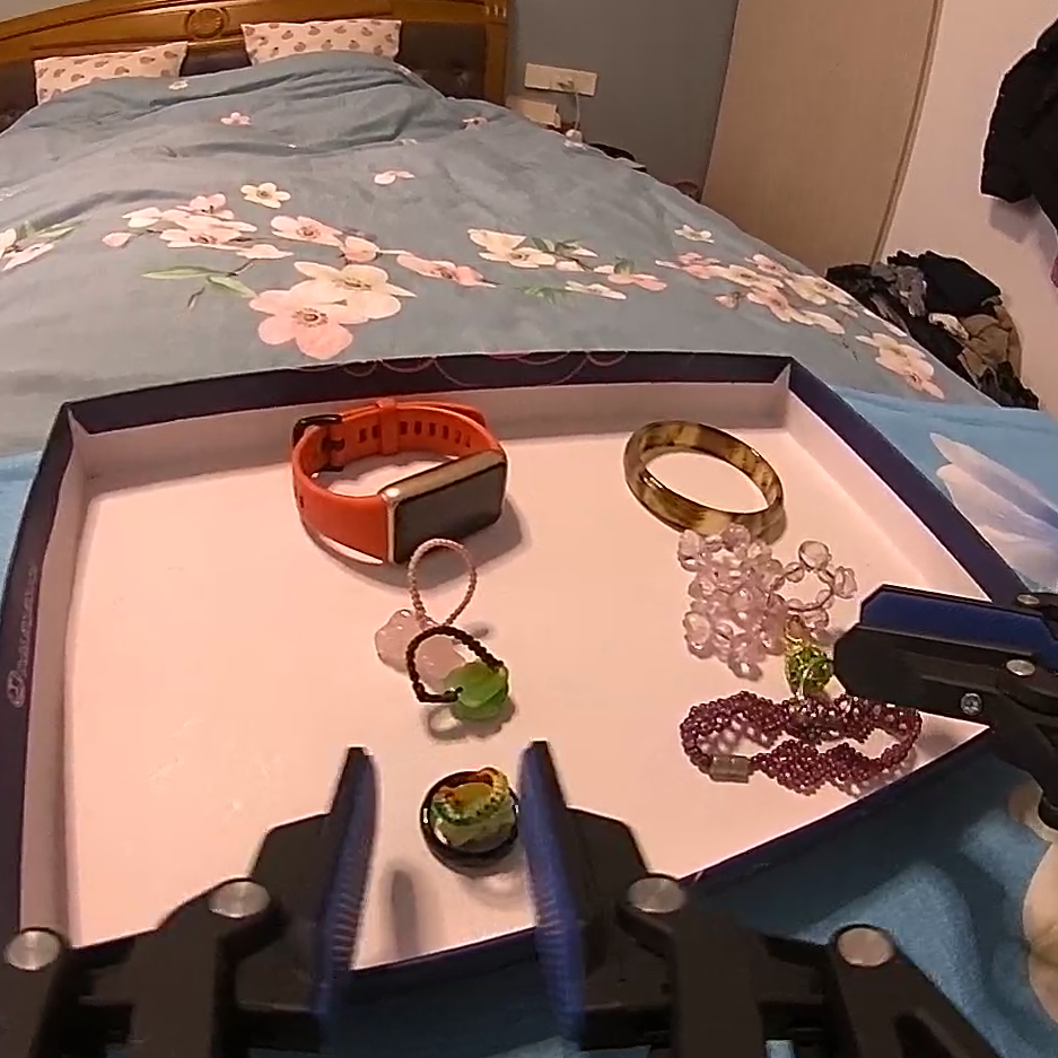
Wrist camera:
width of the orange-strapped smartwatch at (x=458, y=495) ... 6.2 cm
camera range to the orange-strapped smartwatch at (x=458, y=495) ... 19.6 cm
